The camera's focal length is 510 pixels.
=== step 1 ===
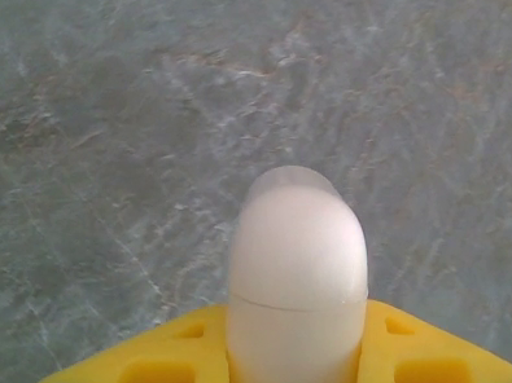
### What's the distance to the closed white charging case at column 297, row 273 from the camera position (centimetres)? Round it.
It's 7 cm away.

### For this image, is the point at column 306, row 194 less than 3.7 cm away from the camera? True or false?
False.

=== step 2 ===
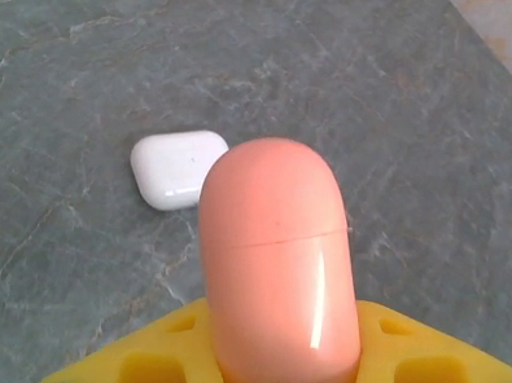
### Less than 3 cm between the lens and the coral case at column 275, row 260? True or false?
False.

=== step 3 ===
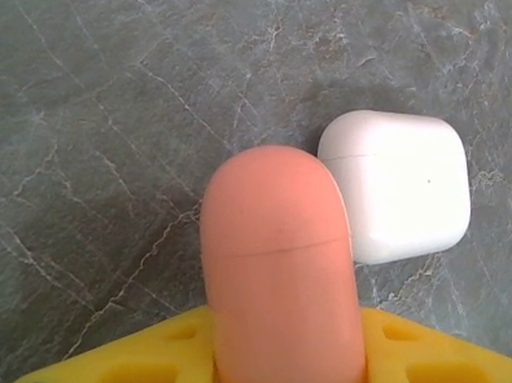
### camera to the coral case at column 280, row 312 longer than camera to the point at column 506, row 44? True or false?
False.

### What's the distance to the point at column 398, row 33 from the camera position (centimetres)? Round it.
I'd say 19 cm.

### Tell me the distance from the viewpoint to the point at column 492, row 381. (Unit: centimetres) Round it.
About 6 cm from the camera.

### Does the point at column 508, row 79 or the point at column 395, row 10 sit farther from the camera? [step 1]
The point at column 508, row 79, I'd say.

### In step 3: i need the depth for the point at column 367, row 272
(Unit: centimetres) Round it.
I'd estimate 16 cm.

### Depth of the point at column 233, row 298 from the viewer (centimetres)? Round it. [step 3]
7 cm from the camera.

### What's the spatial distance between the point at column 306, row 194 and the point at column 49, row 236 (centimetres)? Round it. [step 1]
The distance is about 9 cm.

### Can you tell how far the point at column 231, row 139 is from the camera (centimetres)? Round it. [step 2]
34 cm from the camera.

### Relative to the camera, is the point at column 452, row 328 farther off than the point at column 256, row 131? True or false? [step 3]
True.

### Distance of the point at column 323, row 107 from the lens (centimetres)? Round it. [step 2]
39 cm from the camera.

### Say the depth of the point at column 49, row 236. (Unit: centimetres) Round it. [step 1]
It's 14 cm away.

